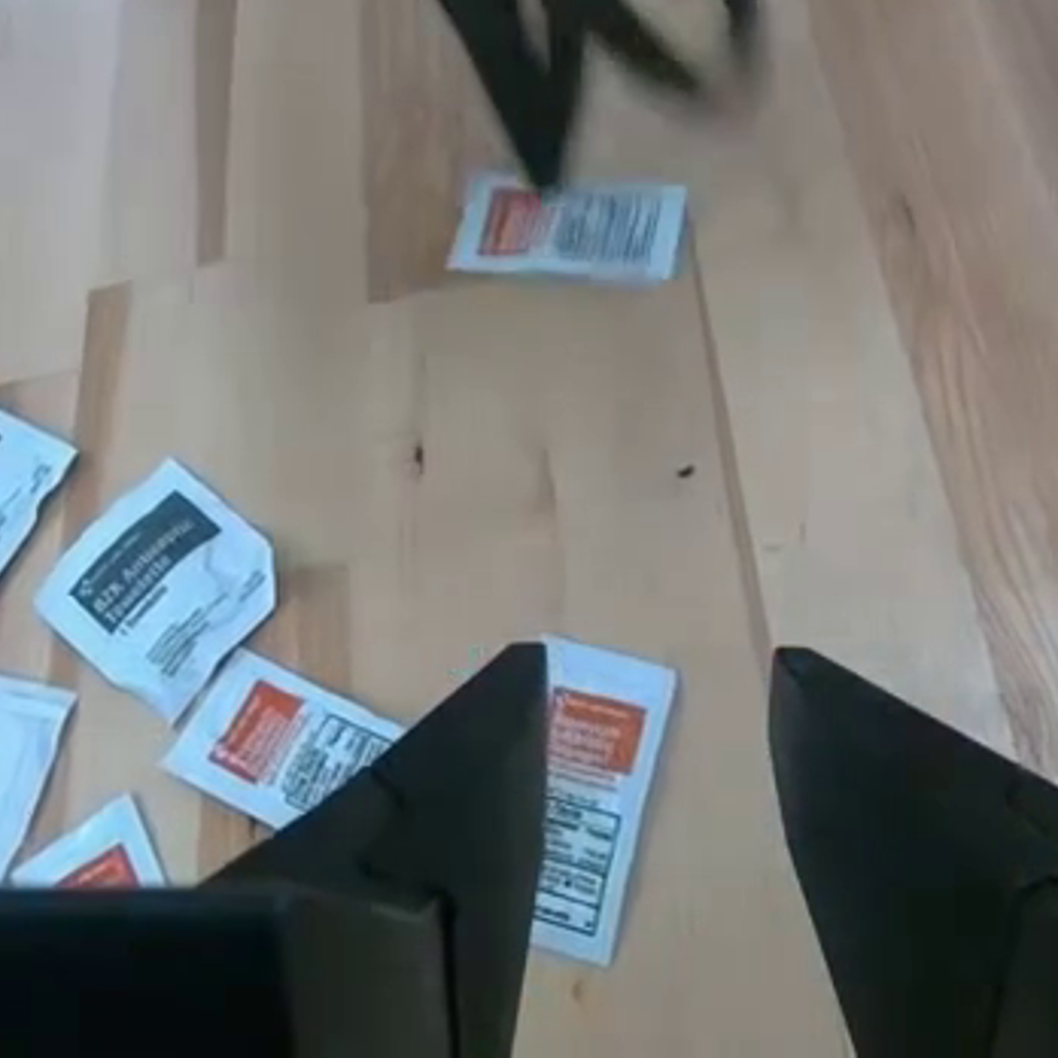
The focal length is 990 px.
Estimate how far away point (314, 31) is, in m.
0.315
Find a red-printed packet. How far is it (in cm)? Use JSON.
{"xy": [591, 761], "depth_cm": 21.1}
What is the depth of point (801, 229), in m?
0.252
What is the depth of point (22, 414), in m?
0.278
